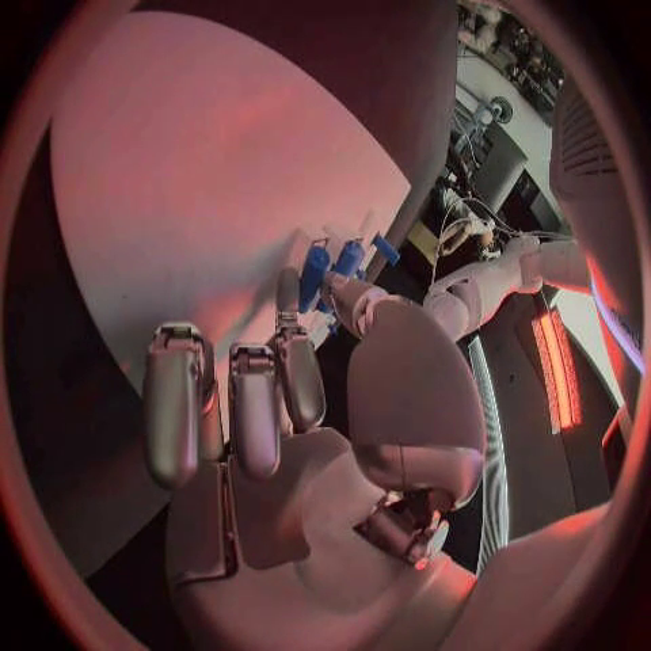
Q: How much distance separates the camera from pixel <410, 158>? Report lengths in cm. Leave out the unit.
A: 18.9
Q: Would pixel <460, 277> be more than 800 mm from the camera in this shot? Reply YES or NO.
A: NO
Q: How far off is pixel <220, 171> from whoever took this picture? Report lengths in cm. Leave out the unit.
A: 5.2
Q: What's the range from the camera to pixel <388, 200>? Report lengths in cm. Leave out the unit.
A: 21.4
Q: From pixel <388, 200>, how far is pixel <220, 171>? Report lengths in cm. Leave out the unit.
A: 22.5
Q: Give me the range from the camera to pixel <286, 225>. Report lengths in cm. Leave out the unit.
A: 10.1
